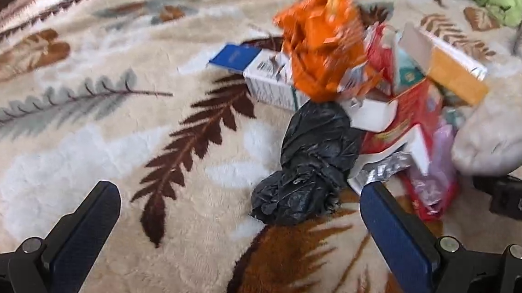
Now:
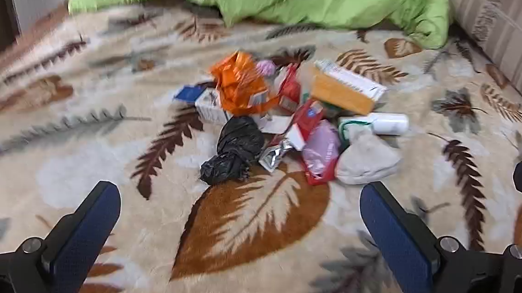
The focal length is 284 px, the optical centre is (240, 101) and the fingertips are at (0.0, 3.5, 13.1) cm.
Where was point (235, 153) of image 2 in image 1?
[317, 174]
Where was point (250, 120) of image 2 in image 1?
[340, 112]
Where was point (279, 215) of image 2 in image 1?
[377, 278]
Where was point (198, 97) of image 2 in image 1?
[249, 64]
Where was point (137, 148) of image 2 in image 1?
[147, 146]
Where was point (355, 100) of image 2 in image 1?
[472, 87]
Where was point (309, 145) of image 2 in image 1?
[433, 160]
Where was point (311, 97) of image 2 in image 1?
[424, 77]
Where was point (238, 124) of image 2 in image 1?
[320, 117]
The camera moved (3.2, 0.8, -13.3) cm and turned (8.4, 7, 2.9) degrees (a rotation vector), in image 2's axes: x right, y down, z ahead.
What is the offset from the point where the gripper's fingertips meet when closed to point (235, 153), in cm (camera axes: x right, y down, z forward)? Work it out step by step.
Match in image 1: (317, 174)
Lens distortion: small
With the camera's turn undone = (317, 174) rotated by (-8.4, -7, -2.9) degrees = (288, 215)
Disparity in y = 215 - 153 = 62 px
Pixels from centre = 215 - 101 = 114 px
Depth = (focal length * move down - pixels from centre * move ahead) / disparity = (284 * 0.8 - 114 * (-13.3)) / 62 = (227.2 - (-1516.2)) / 62 = 1743.4 / 62 = 28.1 cm
Right of the camera = (x - centre x) * depth / focal length = (235 - 240) * 28.1 / 284 = -0.5 cm
Down from the camera = (y - centre y) * depth / focal length = (153 - 101) * 28.1 / 284 = 5.1 cm
From the fingertips = (right, down, depth) - fingertips = (-0.5, 5.1, 28.1) - (0.0, 3.5, 13.1) = (-0.5, 1.6, 15.0) cm
Between the fingers? no
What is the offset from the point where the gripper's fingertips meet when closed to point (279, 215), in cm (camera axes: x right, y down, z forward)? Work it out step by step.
Match in image 1: (377, 278)
Lens distortion: too large to triangulate
Estimated depth: about 25.1 cm
Right of the camera: about 3.6 cm
Down from the camera: about 10.7 cm
From the fingertips = (right, down, depth) - fingertips = (3.6, 10.7, 25.1) - (0.0, 3.5, 13.1) = (3.6, 7.2, 12.0) cm
Between the fingers? no
